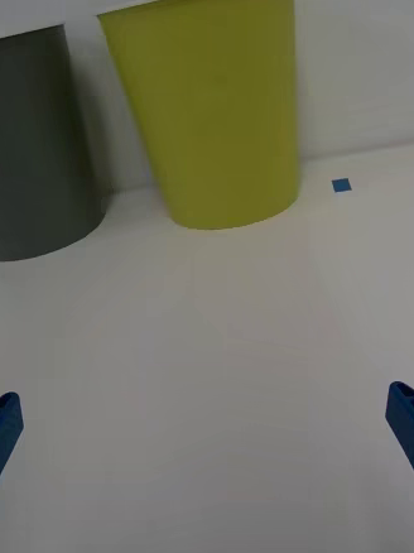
The estimated depth of the spot at <196, 47> from the camera is 417 millimetres.
The real-world distance between the spot at <326, 260> and the spot at <270, 546> is approximately 256 millimetres.
Along the camera's viewing axis, the spot at <66, 317> is 438 millimetres out.
The spot at <326, 260> appears at a camera distance of 433 millimetres.
From the lens, the spot at <270, 546> is about 230 millimetres away.
Looking through the camera, the spot at <364, 112> is about 626 millimetres away.
In this image, the depth of the spot at <109, 65> is roughly 616 millimetres.
The estimated distance from the spot at <312, 47> to the spot at <109, 65> is 253 millimetres.
